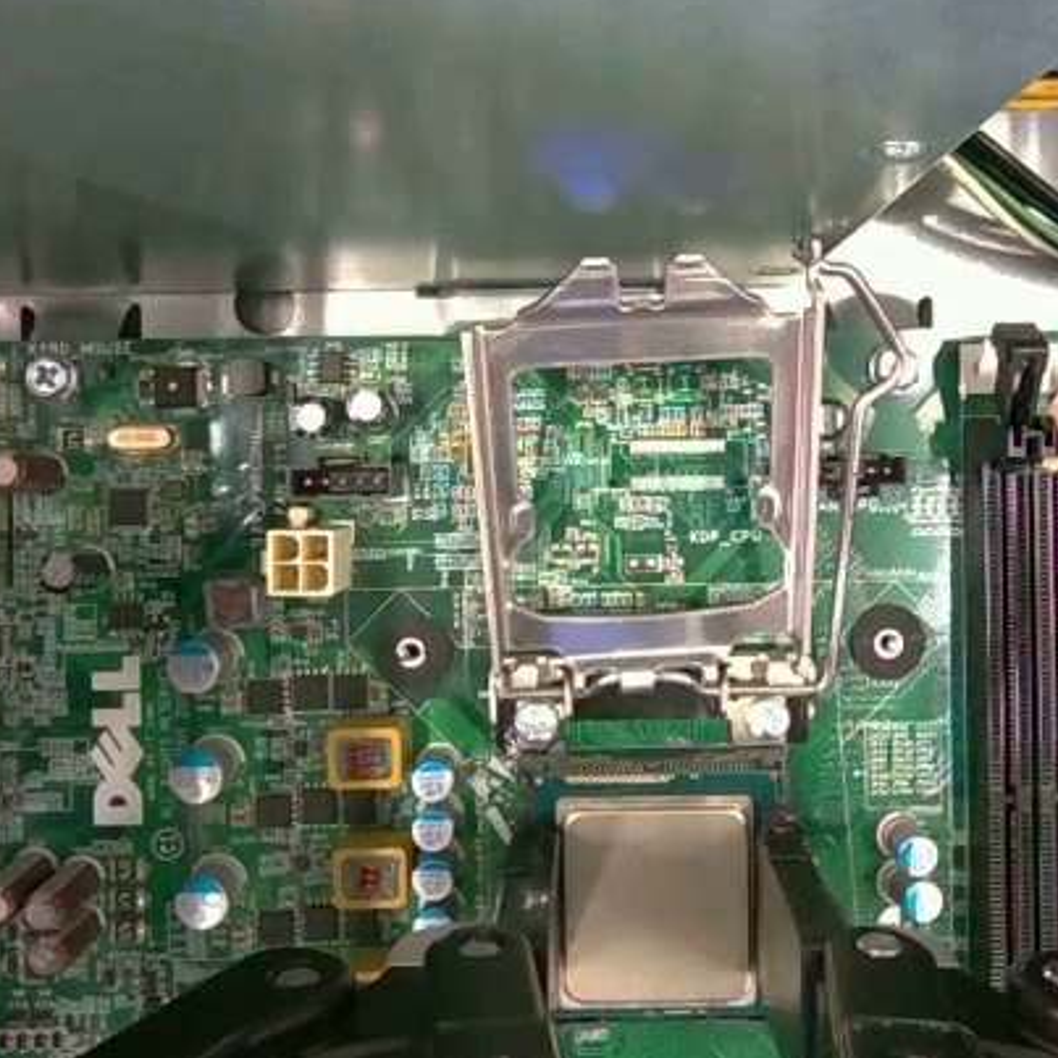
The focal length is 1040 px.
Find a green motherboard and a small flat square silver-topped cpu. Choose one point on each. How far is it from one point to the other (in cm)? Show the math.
Green motherboard: at (158, 602), depth ≈ 16.3 cm
Small flat square silver-topped cpu: at (655, 899), depth ≈ 15.3 cm
Gap across the image ≈ 8.9 cm
Depth gap = 16.3 − 15.3 = 1.0 cm
Total distance = √(gap across the image² + depth gap²) = √(8.9² + 1.0²) = 9.0 cm
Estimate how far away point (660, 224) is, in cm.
12.7
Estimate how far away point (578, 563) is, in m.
0.16
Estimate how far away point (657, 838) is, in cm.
15.3
